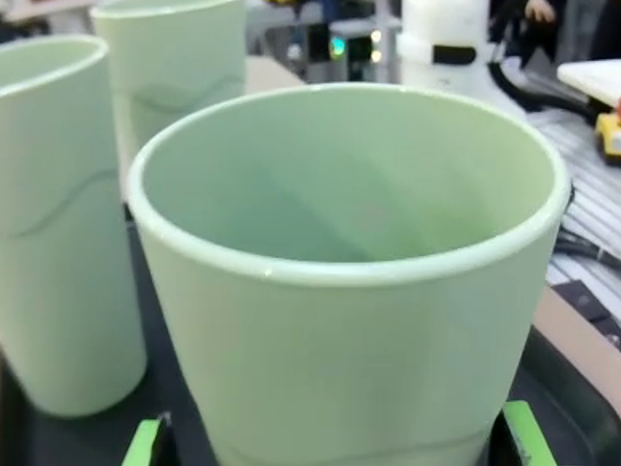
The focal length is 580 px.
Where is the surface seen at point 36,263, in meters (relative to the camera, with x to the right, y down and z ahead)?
(-0.104, 0.012, 0.204)

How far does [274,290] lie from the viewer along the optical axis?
0.272ft

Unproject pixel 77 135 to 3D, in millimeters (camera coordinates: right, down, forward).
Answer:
(-82, -35, 194)

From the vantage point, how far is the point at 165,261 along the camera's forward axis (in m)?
0.094

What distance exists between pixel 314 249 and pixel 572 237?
54.8 cm

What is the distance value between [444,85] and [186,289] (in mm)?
659

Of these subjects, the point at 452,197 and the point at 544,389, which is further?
the point at 544,389

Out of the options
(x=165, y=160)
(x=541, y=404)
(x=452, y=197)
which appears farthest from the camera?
(x=541, y=404)

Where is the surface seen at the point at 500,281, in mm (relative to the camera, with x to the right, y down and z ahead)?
(30, 8, 89)

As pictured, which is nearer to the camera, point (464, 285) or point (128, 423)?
point (464, 285)

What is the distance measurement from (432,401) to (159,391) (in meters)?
0.201

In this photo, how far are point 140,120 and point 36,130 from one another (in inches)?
4.84

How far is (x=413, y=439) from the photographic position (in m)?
0.104

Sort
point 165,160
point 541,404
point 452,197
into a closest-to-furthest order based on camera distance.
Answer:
point 165,160 → point 452,197 → point 541,404

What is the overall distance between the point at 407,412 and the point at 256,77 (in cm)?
63.8

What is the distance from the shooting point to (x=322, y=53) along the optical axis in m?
2.140

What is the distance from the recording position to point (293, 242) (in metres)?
0.158

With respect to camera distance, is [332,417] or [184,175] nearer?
[332,417]

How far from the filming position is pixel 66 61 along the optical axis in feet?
0.750

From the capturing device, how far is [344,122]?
147 millimetres

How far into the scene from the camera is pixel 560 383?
251 millimetres

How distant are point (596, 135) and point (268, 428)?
2.895 ft

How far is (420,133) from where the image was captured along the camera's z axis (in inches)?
5.62
